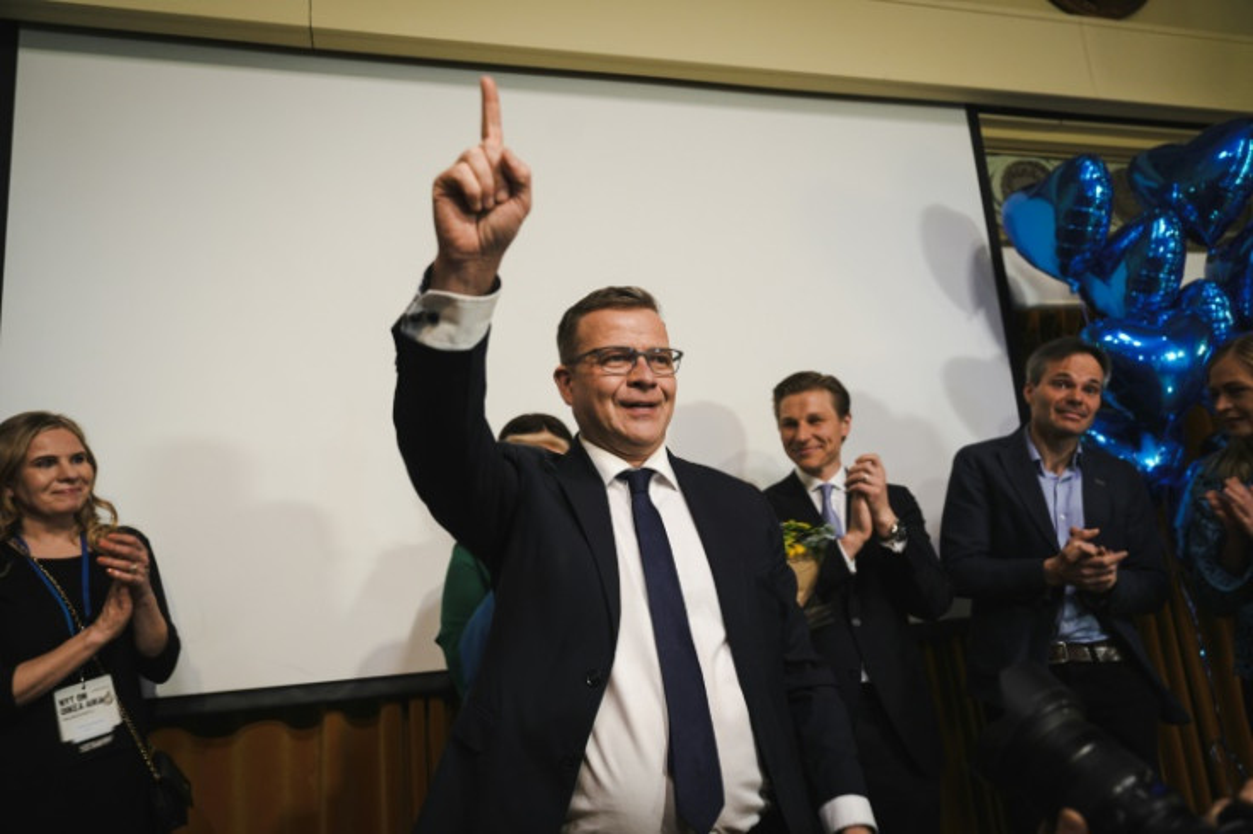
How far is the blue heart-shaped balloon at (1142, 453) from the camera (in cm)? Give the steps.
Edges: (1102, 406), (1182, 470)
True size ≈ 33.0 cm
Apparent size = √((1182 - 1102)² + (470 - 406)²) = 102 px
Focal length ≈ 900 px
Distance from the camera = focal length · true size / apparent size = 900 · 33.0 / 102 = 291.2 cm
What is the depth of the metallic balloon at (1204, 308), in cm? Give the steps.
Edges: (1184, 285), (1234, 336)
True size ≈ 23.1 cm
Apparent size = √((1234 - 1184)² + (336 - 285)²) = 71 px
Distance from the camera = focal length · true size / apparent size = 900 · 23.1 / 71 = 292.8 cm
